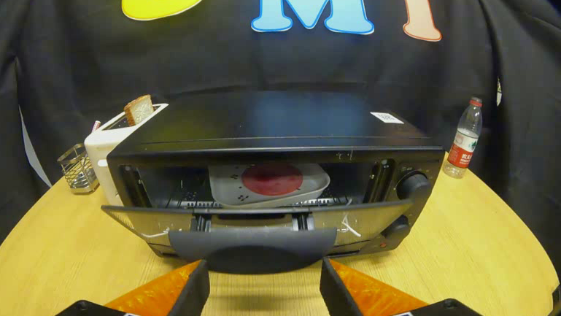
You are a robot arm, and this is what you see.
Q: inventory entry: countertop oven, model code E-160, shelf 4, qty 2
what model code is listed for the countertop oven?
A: model code E-160
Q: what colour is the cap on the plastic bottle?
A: the bottle's cap is red.
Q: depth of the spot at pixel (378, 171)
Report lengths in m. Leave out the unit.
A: 0.227
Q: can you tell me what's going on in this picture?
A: a gripper is in front of a black toaster oven with its door partly open and a plate inside, on a light wooden table with a white toaster and a water bottle nearby.
